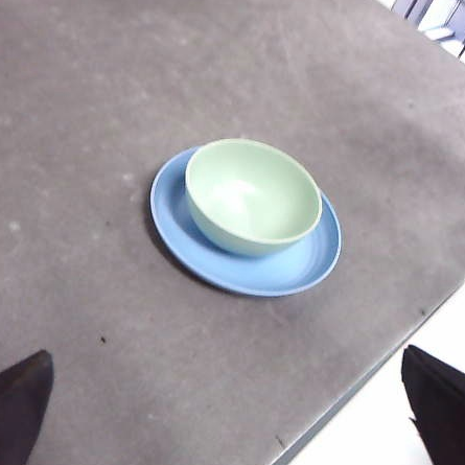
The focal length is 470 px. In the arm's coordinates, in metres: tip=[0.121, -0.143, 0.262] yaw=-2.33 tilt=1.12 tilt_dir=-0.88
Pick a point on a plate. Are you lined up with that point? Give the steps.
Plate: at (300, 268)
Going straight down, the gripper lands: below the picture
Gap right in the picture ~ 0.128 m
Gap up in the picture ~ 0.244 m
Picture right, in the arm's axes = (cos(yaw), sin(yaw)) = (cos(-2.33), sin(-2.33)) = (-0.688, -0.725)
Picture up, in the arm's axes = (-sin(yaw), cos(yaw)) = (0.725, -0.688)
Move = gap right * picture right + gap up * picture up = 0.128 * (-0.688, -0.725) + 0.244 * (0.725, -0.688) = (0.089, -0.261) m
Goal = tip + move = (0.121, -0.143) + (0.089, -0.261) = (0.210, -0.404) m
Length of the move = sqrt(0.089**2 + (-0.261)**2) = 0.276 m
Lined up (within 0.02 m)? 0.276 >= 0.02, so no
